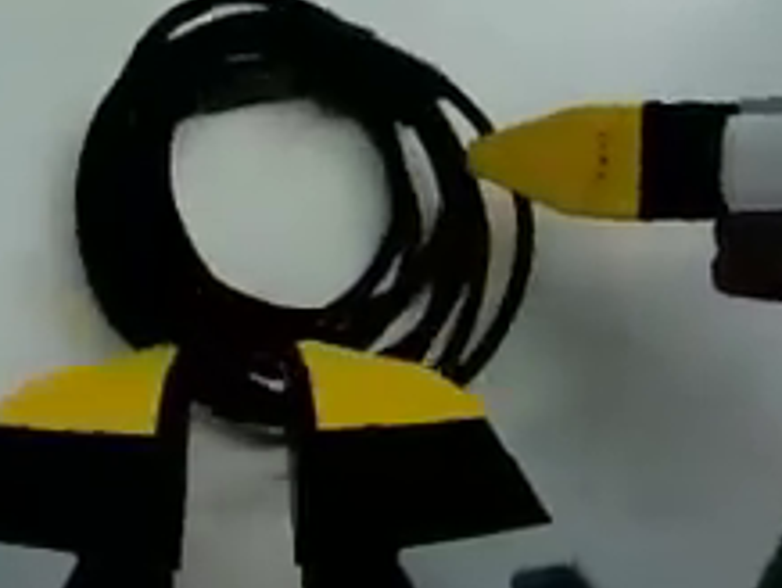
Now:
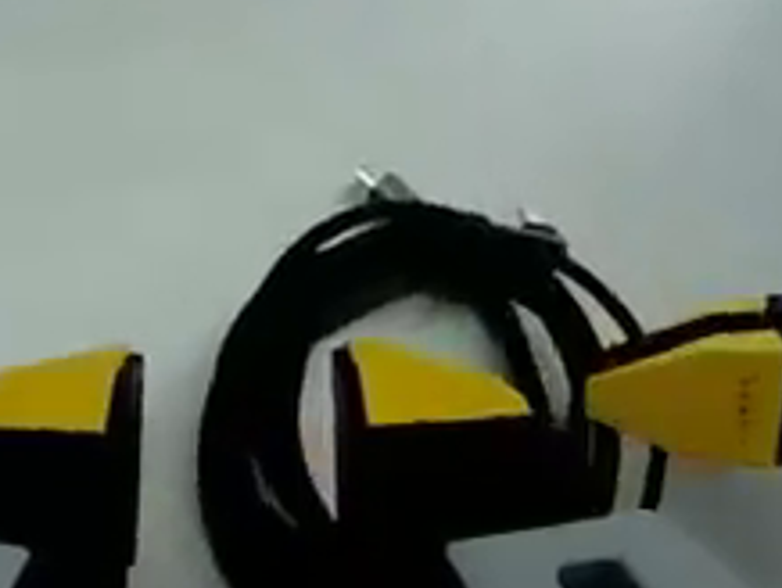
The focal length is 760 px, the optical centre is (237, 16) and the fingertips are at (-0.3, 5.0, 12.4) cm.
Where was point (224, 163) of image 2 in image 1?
out of view
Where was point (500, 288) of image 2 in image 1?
[385, 109]
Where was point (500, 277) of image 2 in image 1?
[385, 97]
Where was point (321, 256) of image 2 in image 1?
[201, 28]
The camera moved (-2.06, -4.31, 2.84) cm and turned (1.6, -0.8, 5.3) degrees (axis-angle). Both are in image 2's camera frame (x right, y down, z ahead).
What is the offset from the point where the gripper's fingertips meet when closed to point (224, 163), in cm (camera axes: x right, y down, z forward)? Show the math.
In image 1: out of view, so can't triangulate
Depth by eye ≈ 18.7 cm
Right of the camera = (x - centre x) * depth / focal length = (224 - 237) * 18.7 / 760 = -0.3 cm
Down from the camera = (y - centre y) * depth / focal length = (163 - 16) * 18.7 / 760 = 3.6 cm
Offset = (right, down, depth) - fingertips = (-0.3, 3.6, 18.7) - (-0.3, 5.0, 12.4) = (0.0, -1.4, 6.3) cm
Would the fingertips close on that exact spot? no
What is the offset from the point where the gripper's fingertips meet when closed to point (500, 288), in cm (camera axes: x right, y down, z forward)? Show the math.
In image 1: (385, 109)
Lens distortion: too large to triangulate
Depth by eye ≈ 17.7 cm
Right of the camera ≈ 6.7 cm
Down from the camera ≈ 7.0 cm
Offset = (right, down, depth) - fingertips = (6.7, 7.0, 17.7) - (-0.3, 5.0, 12.4) = (7.0, 2.0, 5.3) cm
Would the fingertips close on that exact spot? no
